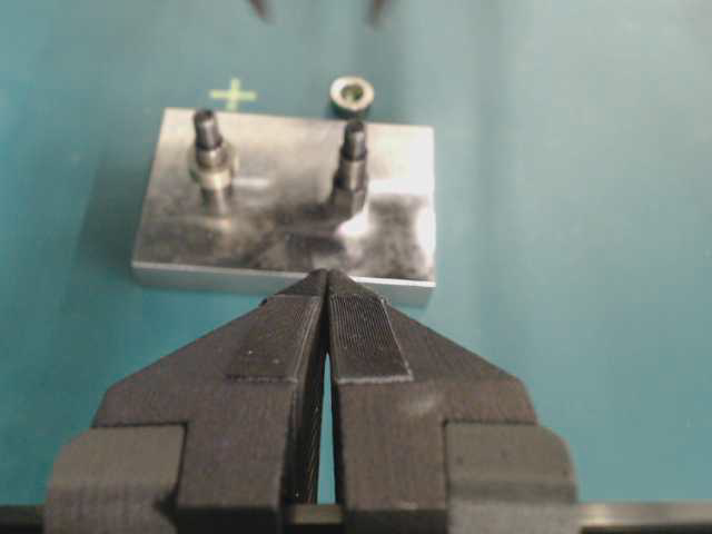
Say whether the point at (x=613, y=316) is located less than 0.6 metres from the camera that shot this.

yep

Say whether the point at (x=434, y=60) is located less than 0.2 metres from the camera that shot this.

nope

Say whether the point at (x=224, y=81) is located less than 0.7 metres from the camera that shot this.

yep

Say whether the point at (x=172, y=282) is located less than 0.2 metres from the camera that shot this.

nope

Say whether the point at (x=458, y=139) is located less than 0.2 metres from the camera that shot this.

nope

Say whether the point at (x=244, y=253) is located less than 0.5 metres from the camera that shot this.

yep

